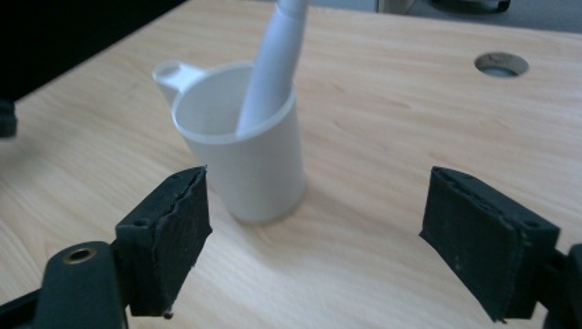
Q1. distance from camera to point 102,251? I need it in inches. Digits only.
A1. 2.4

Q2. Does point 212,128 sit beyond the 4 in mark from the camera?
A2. Yep

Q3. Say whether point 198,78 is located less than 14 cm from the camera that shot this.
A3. Nope

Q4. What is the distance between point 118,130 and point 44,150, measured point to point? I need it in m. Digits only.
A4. 0.087

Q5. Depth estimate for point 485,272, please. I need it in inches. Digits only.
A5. 2.9

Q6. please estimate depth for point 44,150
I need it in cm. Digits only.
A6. 33.9

